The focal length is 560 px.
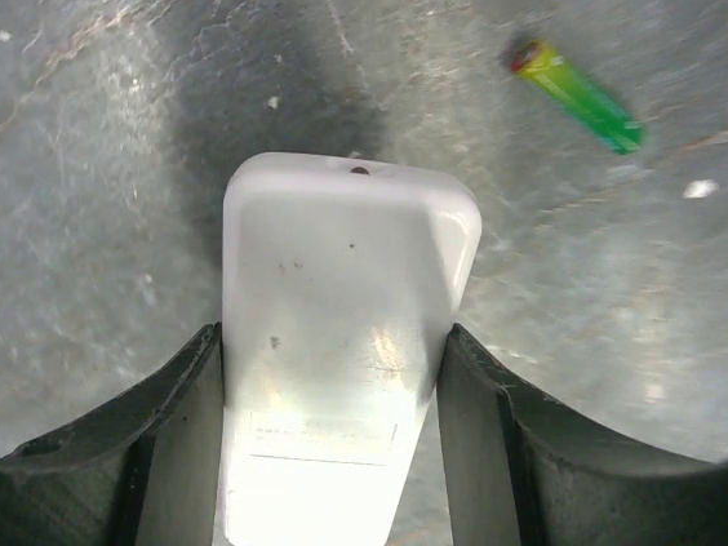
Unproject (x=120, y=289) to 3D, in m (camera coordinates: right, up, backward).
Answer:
(-0.072, -0.005, -0.162)

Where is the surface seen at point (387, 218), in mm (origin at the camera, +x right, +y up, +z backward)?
(5, 11, -112)

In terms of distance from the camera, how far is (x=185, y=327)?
17.2cm

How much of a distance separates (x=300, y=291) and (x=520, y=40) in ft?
0.29

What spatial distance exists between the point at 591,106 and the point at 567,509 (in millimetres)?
117

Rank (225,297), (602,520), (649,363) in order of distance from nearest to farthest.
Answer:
(602,520), (225,297), (649,363)

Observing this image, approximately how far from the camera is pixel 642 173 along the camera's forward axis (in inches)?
6.79

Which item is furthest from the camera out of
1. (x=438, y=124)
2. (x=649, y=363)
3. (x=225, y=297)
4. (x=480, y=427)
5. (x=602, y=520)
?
(x=649, y=363)

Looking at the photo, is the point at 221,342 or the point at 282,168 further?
the point at 221,342

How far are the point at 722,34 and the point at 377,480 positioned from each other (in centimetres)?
15.6

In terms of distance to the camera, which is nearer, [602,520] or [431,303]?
[602,520]

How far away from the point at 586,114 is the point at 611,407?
0.13 meters

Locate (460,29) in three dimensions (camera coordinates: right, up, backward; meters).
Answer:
(0.024, 0.062, -0.141)

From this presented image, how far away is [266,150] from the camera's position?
0.485 ft

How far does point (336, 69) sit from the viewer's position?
0.461 ft

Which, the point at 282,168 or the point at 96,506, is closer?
the point at 96,506

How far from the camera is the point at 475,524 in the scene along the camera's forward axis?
4.18 inches

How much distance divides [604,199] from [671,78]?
38 mm

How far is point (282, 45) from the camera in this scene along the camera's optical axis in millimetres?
135

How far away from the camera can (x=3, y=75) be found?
12.7 centimetres

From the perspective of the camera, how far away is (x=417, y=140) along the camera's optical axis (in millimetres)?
154

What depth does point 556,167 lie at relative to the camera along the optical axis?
0.545 feet

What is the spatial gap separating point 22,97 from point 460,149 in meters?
0.11
